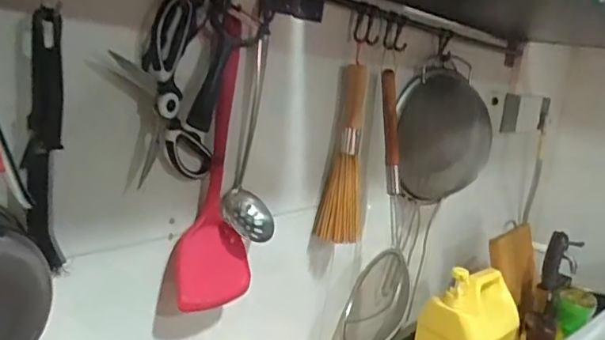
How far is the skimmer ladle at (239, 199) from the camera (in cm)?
66.0
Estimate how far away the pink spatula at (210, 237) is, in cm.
61.8
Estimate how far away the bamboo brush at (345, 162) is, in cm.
83.4
